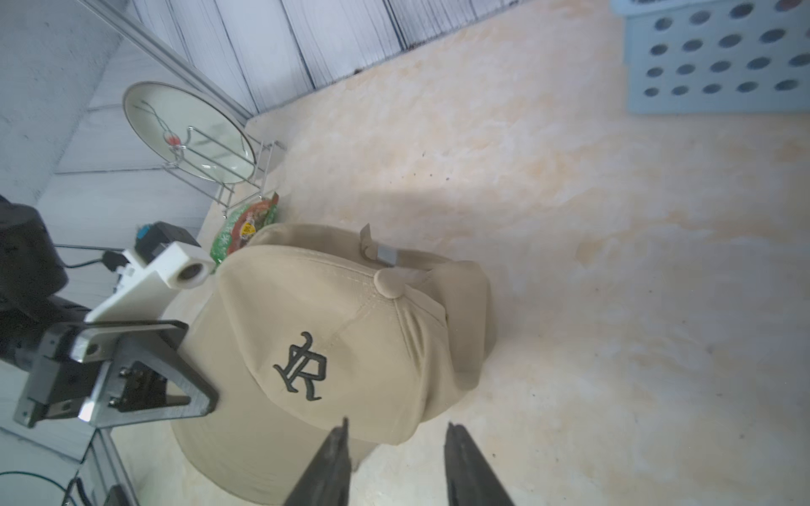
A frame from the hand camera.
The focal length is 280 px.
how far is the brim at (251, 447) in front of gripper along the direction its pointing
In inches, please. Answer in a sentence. To be level with the brim at (251, 447), the gripper must still advance 2.9 inches.
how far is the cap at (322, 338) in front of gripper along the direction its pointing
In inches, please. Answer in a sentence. To be level with the cap at (322, 338), the gripper must still advance 2.9 inches.
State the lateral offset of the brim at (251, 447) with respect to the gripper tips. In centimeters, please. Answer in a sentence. Lining my fingers up with the brim at (251, 447) takes a sideways move of 11.4 centimeters left.
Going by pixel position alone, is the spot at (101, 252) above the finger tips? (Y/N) Y.
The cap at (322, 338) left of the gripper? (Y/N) Y
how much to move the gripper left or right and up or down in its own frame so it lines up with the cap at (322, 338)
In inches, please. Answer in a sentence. The alignment correction needed for the cap at (322, 338) in gripper coordinates is 1.9 inches left and 0.9 inches down.
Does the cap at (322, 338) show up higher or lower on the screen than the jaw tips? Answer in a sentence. The cap at (322, 338) is higher in the photo.
